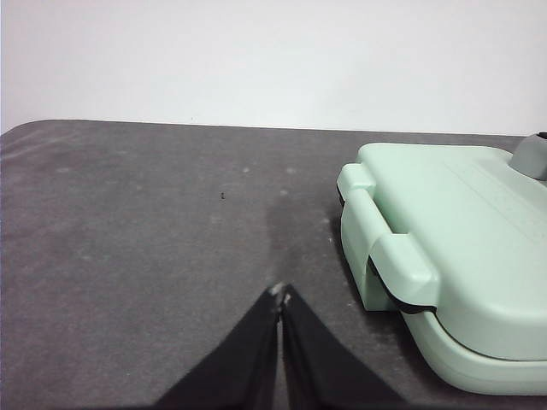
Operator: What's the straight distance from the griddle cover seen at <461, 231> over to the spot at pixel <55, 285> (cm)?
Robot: 30.7 cm.
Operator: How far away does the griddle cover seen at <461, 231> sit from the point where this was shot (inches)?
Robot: 10.2 in.
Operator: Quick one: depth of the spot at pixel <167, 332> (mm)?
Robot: 276 mm.
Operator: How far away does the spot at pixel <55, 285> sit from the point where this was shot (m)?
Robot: 0.311 m.
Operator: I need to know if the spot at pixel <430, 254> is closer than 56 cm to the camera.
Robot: Yes.
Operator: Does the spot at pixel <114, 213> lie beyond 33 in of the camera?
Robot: No.
